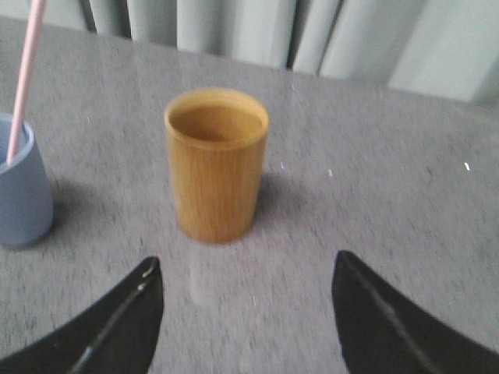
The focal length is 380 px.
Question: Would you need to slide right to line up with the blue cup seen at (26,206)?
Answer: No

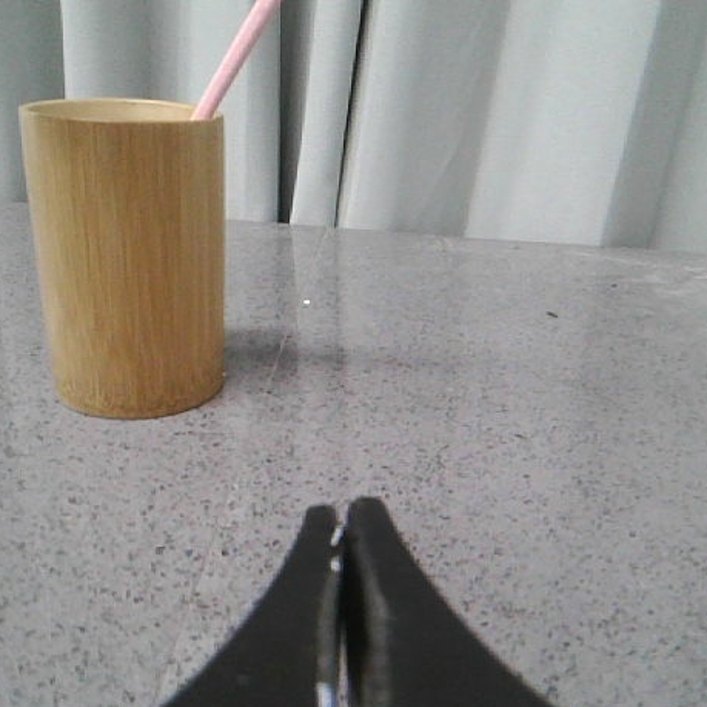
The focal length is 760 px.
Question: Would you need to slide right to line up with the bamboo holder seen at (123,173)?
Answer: No

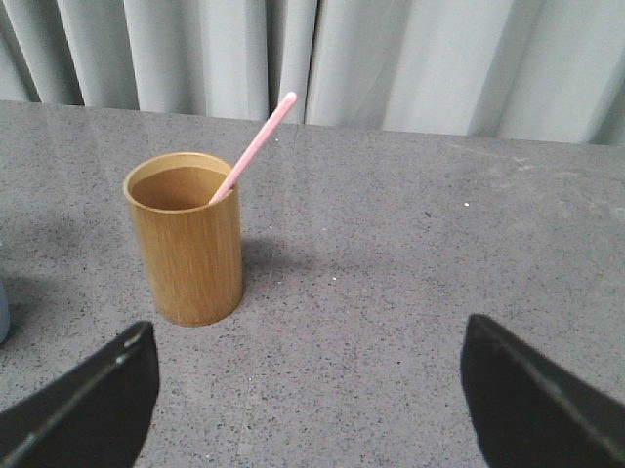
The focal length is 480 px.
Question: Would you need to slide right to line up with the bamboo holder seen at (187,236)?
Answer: No

